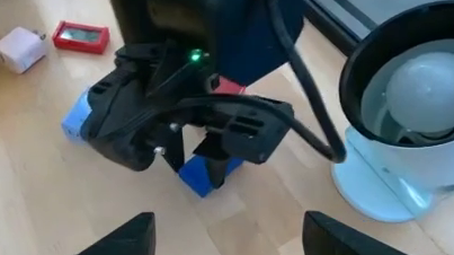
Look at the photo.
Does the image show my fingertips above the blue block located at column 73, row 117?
no
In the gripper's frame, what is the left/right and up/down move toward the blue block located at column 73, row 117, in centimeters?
left: 13.9 centimetres and down: 3.0 centimetres
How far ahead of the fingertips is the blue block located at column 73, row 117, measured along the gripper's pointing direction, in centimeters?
around 27.0 centimetres
